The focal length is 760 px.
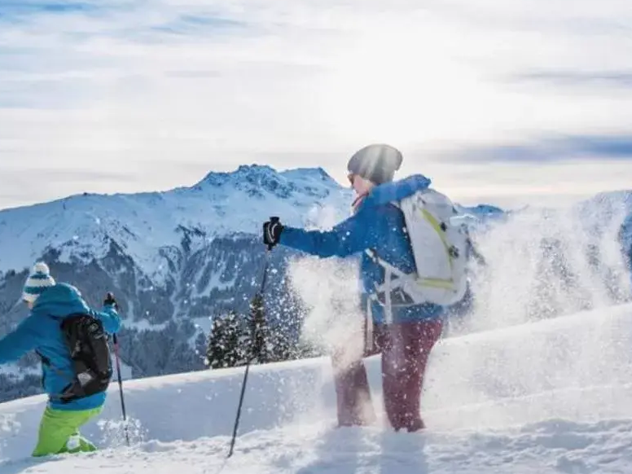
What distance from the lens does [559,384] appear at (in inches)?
470

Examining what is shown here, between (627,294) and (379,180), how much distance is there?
48.2 ft

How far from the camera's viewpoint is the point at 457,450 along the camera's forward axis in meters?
5.13

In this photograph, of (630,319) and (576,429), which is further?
(630,319)

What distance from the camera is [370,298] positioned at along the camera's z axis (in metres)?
6.38

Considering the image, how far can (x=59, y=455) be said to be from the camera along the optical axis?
6329mm

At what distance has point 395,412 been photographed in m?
6.17

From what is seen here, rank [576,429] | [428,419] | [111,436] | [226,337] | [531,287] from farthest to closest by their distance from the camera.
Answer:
1. [226,337]
2. [531,287]
3. [111,436]
4. [428,419]
5. [576,429]

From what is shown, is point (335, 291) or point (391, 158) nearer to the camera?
point (391, 158)

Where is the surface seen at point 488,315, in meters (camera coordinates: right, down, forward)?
(4.29, 2.04, 21.00)

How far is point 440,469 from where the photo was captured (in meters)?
4.77

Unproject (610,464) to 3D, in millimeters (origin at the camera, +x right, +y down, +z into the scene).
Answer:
(1556, 1244, 4572)

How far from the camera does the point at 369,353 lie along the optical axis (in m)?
6.49

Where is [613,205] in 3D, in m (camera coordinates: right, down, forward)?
(6.01, -0.65, 17.44)

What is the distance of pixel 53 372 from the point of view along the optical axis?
654cm

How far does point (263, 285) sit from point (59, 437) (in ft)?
7.76

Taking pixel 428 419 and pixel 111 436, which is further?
pixel 111 436

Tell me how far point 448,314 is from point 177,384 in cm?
939

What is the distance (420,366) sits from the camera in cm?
627

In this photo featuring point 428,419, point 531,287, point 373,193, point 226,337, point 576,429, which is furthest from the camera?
point 226,337

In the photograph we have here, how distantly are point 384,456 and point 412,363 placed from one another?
3.91 ft

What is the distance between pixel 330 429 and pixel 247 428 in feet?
23.4

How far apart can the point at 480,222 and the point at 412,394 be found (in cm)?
568
